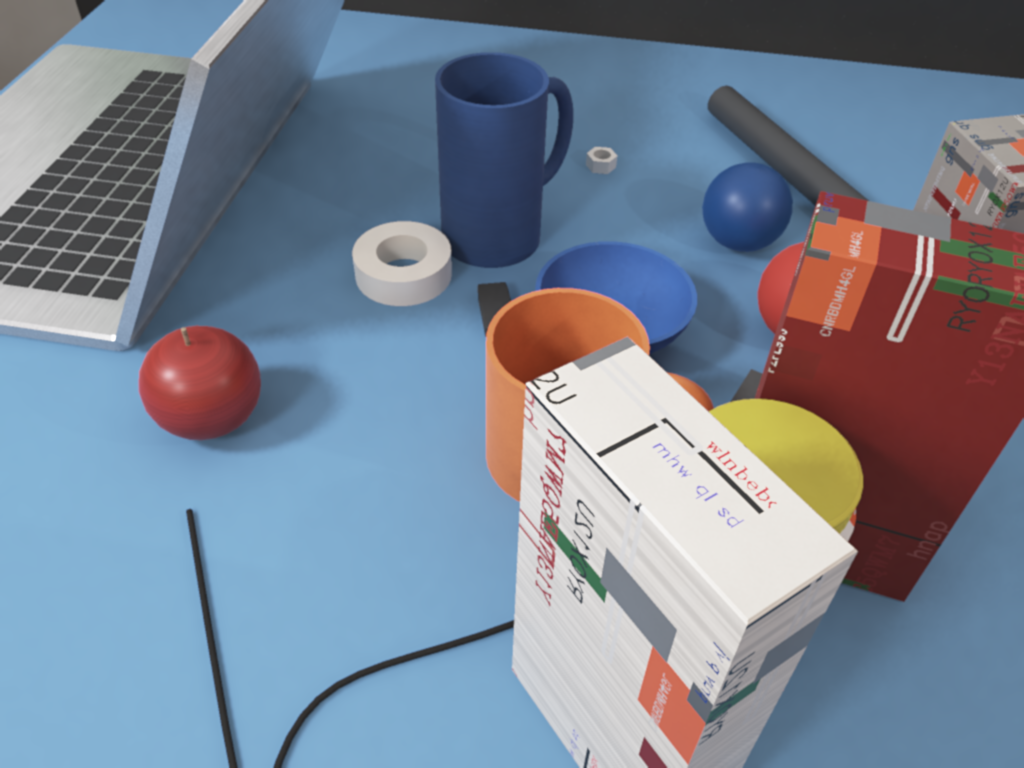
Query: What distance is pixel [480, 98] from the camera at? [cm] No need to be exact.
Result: 56
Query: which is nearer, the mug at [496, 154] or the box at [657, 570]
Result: box
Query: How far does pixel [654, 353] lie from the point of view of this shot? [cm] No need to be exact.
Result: 53
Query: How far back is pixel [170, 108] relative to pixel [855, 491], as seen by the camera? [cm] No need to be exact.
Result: 36
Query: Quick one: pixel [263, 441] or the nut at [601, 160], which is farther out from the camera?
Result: nut at [601, 160]
